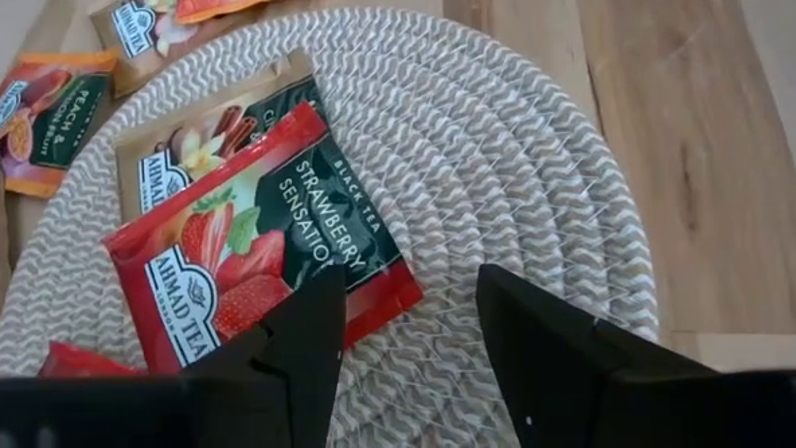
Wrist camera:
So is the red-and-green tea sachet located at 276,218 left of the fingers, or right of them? Left
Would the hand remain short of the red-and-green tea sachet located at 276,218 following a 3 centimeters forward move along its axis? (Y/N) N
